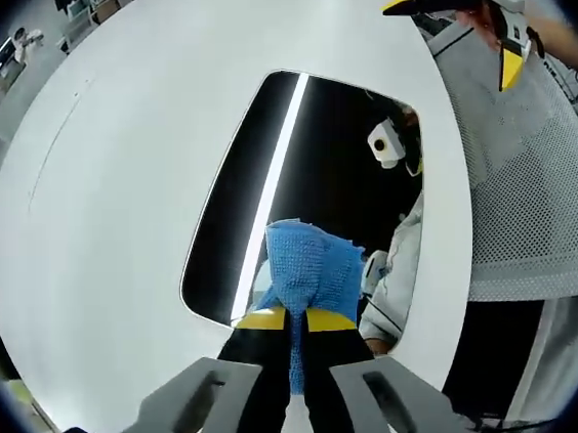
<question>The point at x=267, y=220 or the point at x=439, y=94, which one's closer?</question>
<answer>the point at x=267, y=220</answer>
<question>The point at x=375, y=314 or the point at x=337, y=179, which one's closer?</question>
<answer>the point at x=375, y=314</answer>
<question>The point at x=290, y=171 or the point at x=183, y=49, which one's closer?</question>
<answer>the point at x=290, y=171</answer>
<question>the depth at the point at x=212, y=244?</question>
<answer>146 mm</answer>
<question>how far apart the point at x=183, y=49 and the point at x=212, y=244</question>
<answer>289 mm</answer>
